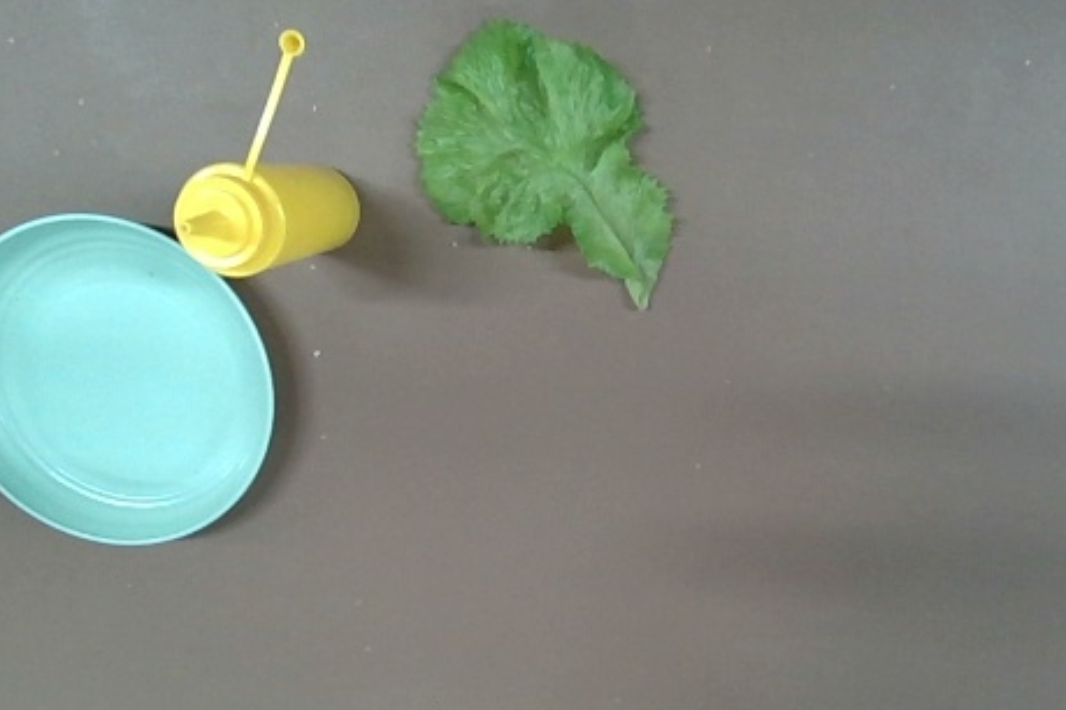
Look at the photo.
Q: For a two-finger grasp, how wide is the lettuce near (544,154), in m?
A: 0.145
Q: Estimate how far from the lens the lettuce near (544,154) is. [m]
A: 0.497
